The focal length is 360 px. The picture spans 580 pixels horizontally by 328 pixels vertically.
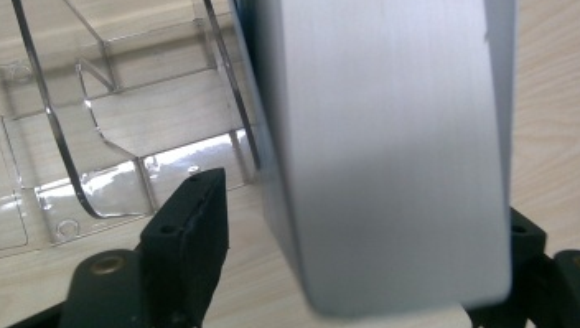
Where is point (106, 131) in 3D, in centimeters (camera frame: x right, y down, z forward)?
(-14.3, -2.6, 27.6)

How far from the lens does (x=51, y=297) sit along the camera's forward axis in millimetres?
256

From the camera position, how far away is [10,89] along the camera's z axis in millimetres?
268

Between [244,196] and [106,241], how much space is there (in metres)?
0.109

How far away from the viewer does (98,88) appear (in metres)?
0.279

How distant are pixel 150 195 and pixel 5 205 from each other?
0.333 feet

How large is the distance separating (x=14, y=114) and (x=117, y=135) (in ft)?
0.248

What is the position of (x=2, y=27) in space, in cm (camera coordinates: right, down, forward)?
(-22.0, -10.5, 27.3)

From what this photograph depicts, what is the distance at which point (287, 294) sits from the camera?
28.7 centimetres

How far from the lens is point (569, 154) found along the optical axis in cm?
34.6

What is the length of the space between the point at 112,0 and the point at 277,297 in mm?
274

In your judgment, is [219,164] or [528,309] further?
[219,164]

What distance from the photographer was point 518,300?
0.258 feet

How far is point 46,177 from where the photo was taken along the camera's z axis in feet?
0.870

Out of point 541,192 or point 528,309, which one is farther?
point 541,192

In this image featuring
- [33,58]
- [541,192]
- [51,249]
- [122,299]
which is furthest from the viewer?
[541,192]

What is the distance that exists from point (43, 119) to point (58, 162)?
0.114ft

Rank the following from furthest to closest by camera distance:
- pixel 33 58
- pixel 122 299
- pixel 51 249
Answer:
pixel 51 249, pixel 33 58, pixel 122 299

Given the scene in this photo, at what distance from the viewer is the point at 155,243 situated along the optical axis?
0.230 feet

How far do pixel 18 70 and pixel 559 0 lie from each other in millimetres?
496

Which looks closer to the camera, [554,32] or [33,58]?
[33,58]

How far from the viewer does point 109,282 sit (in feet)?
0.199

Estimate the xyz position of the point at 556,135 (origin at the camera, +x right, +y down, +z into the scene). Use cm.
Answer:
(26.0, -2.7, 34.6)
